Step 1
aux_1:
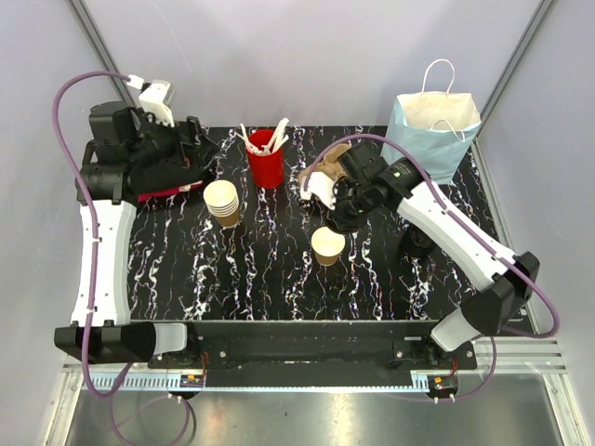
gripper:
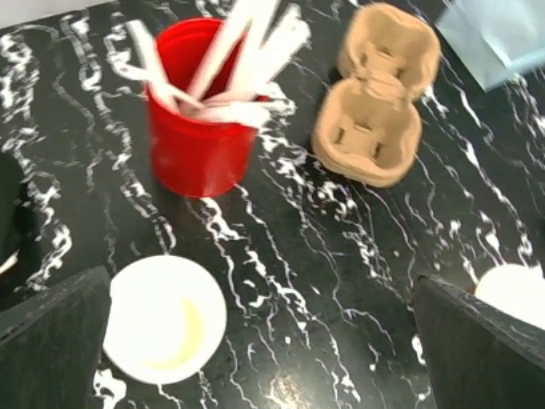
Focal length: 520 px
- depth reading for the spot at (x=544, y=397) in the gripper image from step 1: 80 millimetres
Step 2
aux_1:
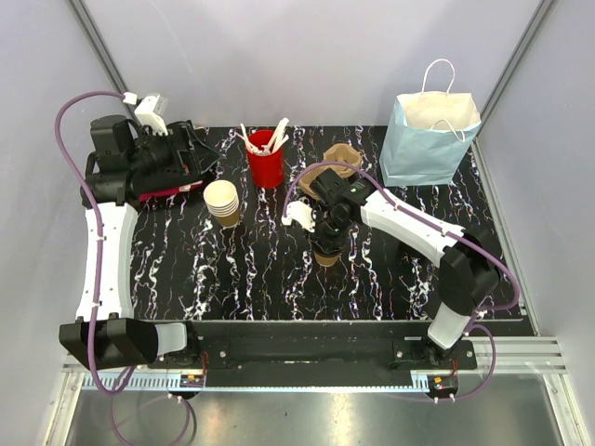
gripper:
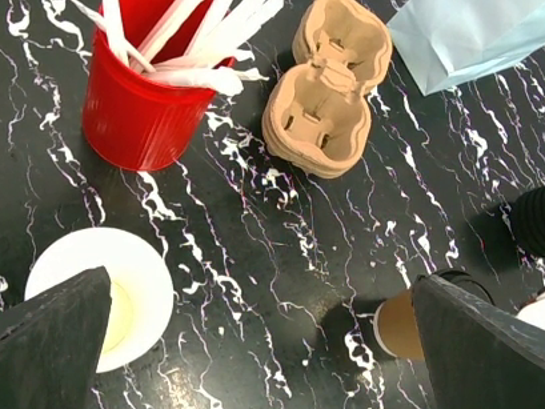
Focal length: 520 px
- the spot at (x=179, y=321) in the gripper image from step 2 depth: 471 millimetres
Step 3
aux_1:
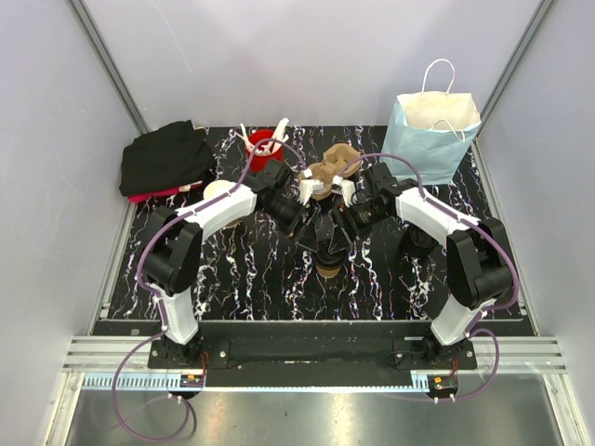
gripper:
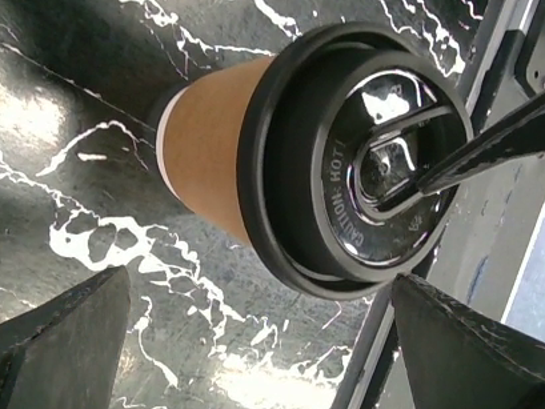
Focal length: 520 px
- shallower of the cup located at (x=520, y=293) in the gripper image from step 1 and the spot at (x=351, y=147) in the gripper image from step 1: The cup located at (x=520, y=293) in the gripper image from step 1
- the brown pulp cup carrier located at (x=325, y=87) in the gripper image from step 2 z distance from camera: 547 millimetres
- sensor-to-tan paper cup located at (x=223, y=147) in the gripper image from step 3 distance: 161 millimetres
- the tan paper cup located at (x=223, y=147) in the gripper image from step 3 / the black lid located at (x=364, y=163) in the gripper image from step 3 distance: 43 millimetres
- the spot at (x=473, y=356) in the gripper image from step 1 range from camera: 108 millimetres
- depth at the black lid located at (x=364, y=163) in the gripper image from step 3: 156 millimetres
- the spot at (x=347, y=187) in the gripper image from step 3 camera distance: 150 millimetres
